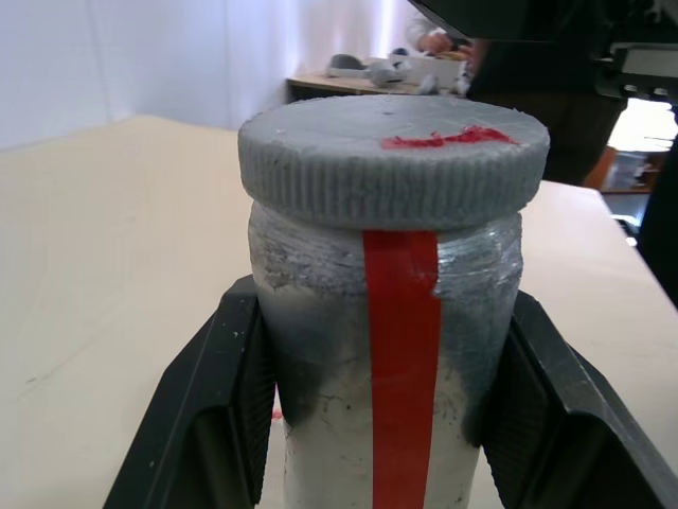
Point to a grey lid, then give the depth in cm. Write absent for anything that's not in the picture.

(394, 159), 5.3 cm

Find the distance between pixel (277, 191) and the camera. Reply in plain English.

Approximately 5.9 cm.

